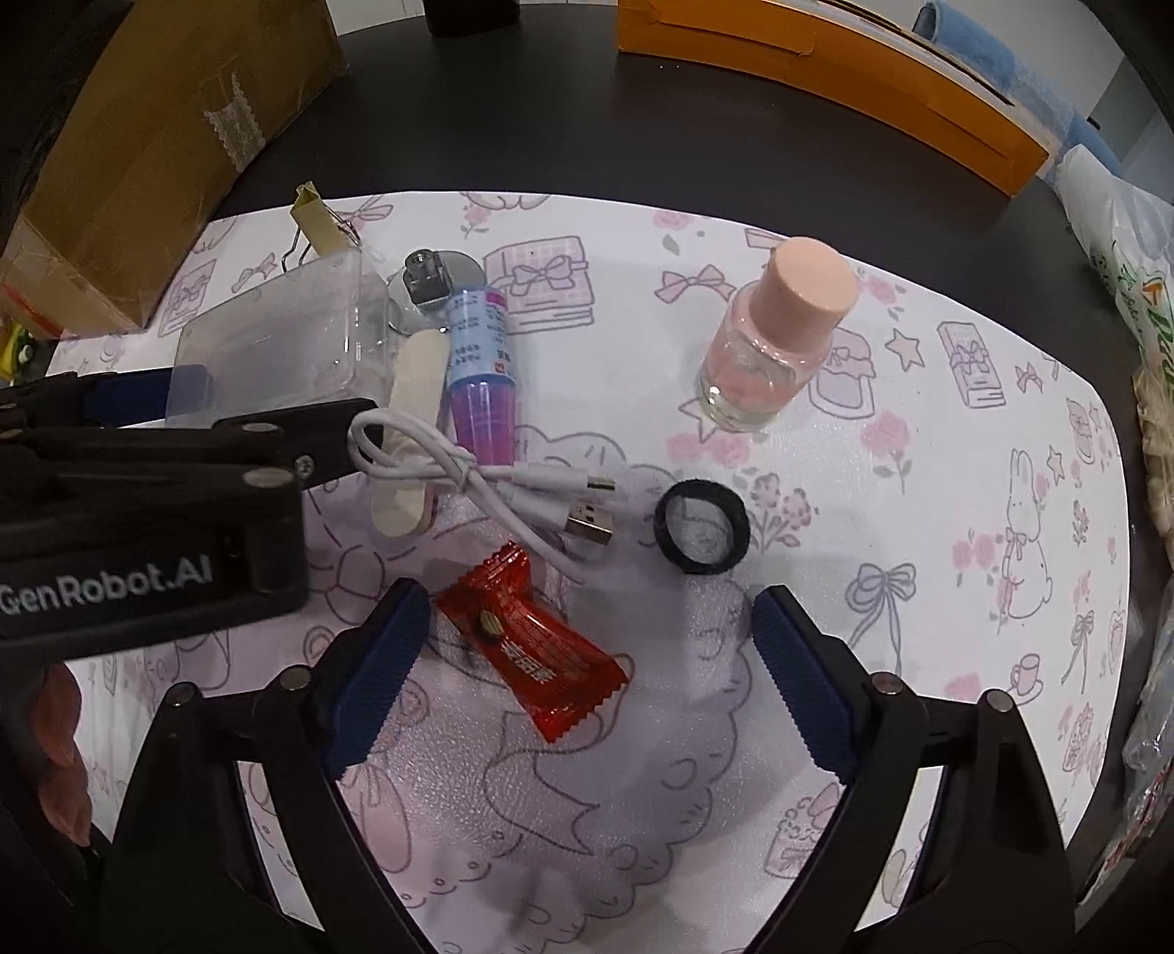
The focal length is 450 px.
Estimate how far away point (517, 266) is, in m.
0.15
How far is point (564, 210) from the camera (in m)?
0.16
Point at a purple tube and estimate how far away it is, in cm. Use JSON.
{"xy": [478, 359], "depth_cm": 11.8}
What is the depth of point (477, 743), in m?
0.10
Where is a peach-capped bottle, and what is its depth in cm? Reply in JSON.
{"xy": [772, 343], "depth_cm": 9.3}
